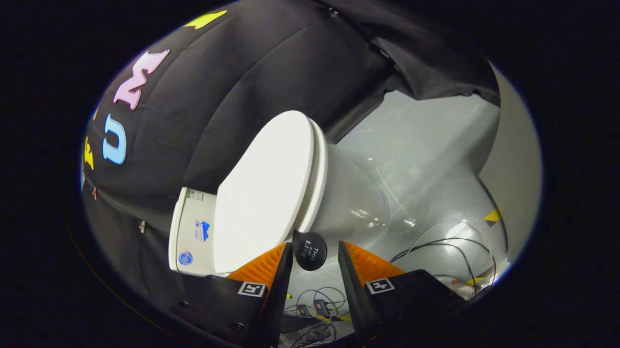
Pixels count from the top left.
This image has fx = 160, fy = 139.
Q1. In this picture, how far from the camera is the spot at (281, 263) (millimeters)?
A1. 98 millimeters.

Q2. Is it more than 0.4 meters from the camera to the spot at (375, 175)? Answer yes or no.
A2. Yes.

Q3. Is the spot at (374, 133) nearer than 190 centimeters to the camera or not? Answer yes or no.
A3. Yes.

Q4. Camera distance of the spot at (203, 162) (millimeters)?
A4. 677 millimeters.

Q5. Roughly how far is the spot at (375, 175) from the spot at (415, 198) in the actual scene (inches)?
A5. 9.9 inches.

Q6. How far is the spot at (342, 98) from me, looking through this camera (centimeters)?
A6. 80.7 centimeters.

